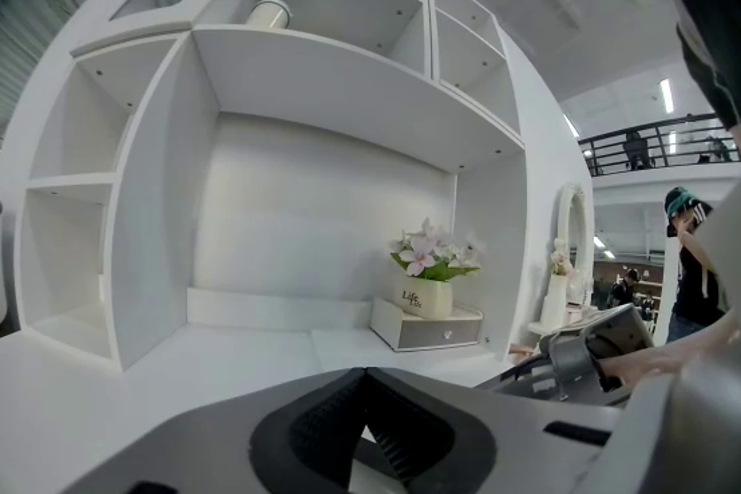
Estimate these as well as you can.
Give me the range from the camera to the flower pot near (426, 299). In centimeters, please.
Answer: 37.9 cm
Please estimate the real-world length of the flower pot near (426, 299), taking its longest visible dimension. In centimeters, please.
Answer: 12.3 cm
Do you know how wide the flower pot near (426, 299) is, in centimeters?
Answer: 7.1 cm
